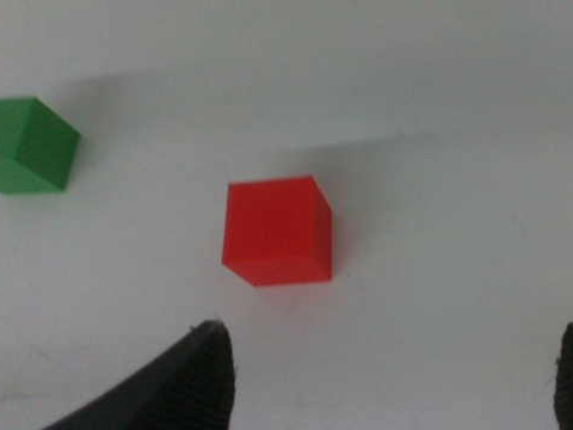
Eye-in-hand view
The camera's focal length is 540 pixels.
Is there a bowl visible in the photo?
No, there is no bowl visible in the photo.

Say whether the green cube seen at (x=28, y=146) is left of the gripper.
Yes

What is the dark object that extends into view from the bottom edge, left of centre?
It is one of the gripper's fingers.

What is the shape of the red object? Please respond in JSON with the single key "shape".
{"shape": "cube"}

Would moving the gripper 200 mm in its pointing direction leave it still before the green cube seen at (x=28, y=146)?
Yes

